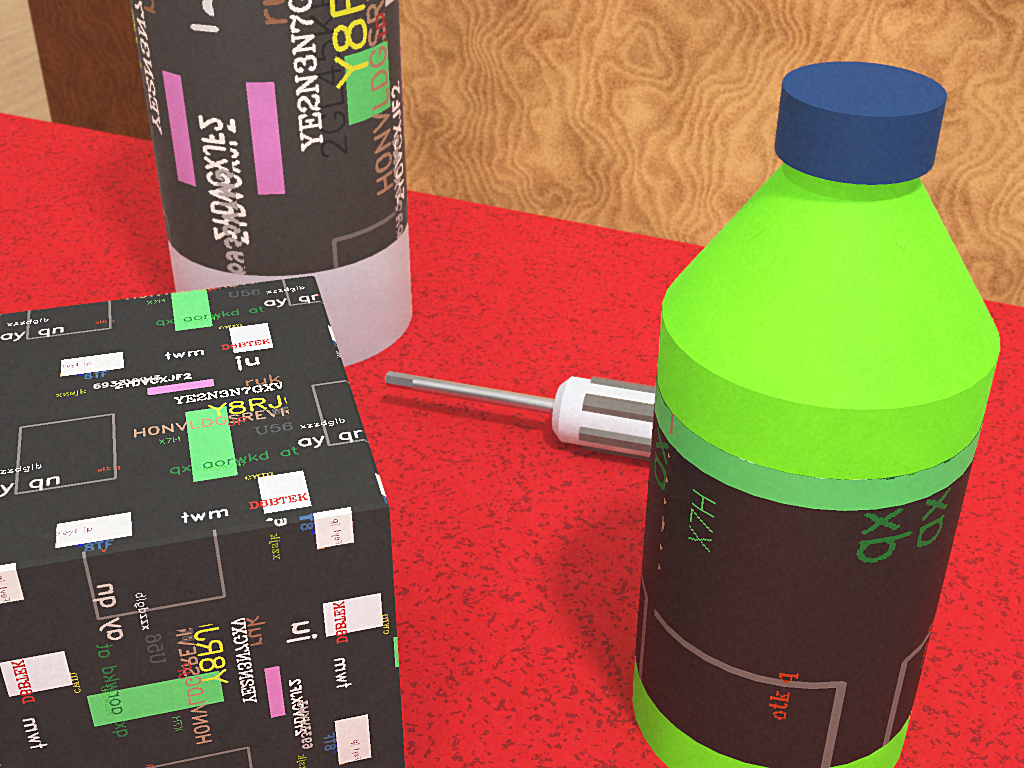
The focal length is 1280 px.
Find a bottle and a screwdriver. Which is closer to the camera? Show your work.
Bottle: at (811, 443), depth ≈ 24.2 cm
Screwdriver: at (573, 409), depth ≈ 40.8 cm
Compare the depths: 24.2 < 40.8
Closer: bottle
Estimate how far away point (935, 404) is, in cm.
24.0
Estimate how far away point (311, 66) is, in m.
0.401
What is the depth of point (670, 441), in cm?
26.8
